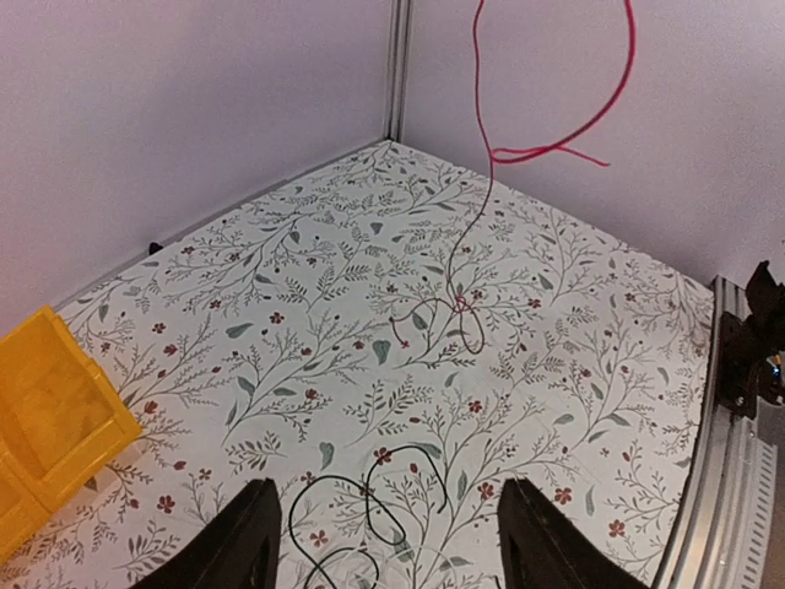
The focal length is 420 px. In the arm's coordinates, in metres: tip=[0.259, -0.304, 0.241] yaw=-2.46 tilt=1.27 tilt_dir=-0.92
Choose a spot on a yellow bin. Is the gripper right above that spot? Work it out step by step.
Yellow bin: at (66, 422)
Going straight down, the gripper lands: below the image
Offset right in the image ≈ -0.307 m
Offset up in the image ≈ 0.114 m
Image right, in the arm's axes = (cos(yaw), sin(yaw)) = (cos(-2.46), sin(-2.46)) = (-0.777, -0.630)
Image up, in the arm's axes = (-sin(yaw), cos(yaw)) = (0.630, -0.777)
Move = offset right × image right + offset up × image up = -0.307 × (-0.777, -0.630) + 0.114 × (0.630, -0.777) = (0.310, 0.105) m
Target = tip + move = (0.259, -0.304) + (0.310, 0.105) = (0.569, -0.199) m
Length of the move = √(0.310² + 0.105²) = 0.327 m
Lined up (within 0.02 m)? 0.327 ≥ 0.02, so no
